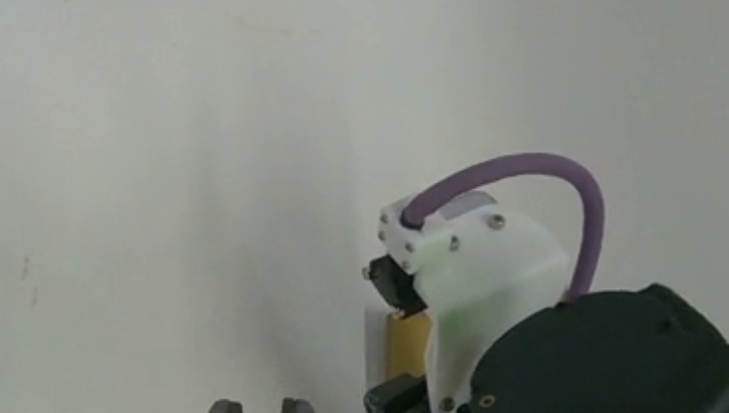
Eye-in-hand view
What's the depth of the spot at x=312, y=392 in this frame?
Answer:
45.1 cm
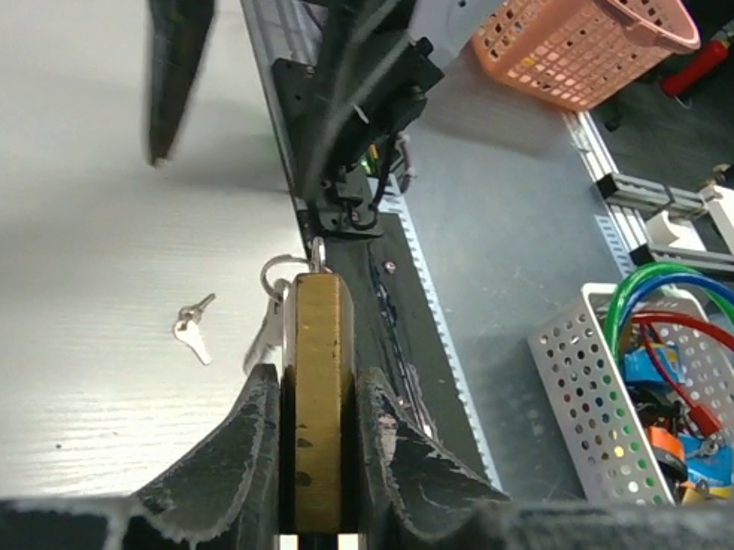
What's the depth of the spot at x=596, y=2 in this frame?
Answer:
75.0 cm
